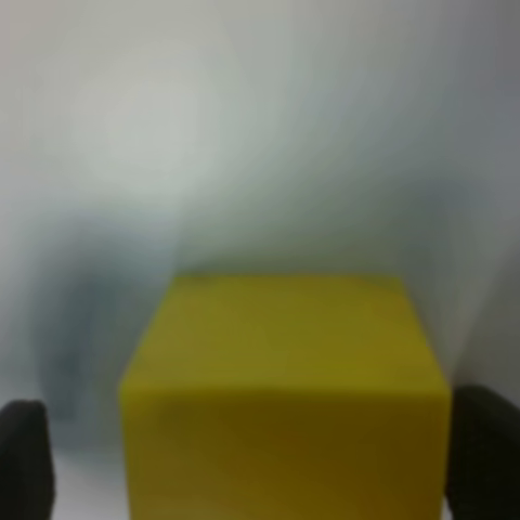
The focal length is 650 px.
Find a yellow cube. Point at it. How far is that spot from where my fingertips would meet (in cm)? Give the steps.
Where the fingertips would meet: pixel (240, 431), depth: about 12.0 cm
Yellow cube: pixel (283, 391), depth: about 8.6 cm
Forward = object depth - fingertip depth = 8.6 - 12.0 = -3.4 cm
Right of the fingertips: about 0.4 cm
Down from the fingertips: about -1.4 cm
Total distance = sqrt(forward^2 + right^2 + down^2) = sqrt((-3.4)^2 + 0.4^2 + (-1.4)^2) = 3.7 cm
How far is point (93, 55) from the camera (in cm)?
10.8
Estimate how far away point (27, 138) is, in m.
0.11
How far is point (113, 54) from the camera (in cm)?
10.7
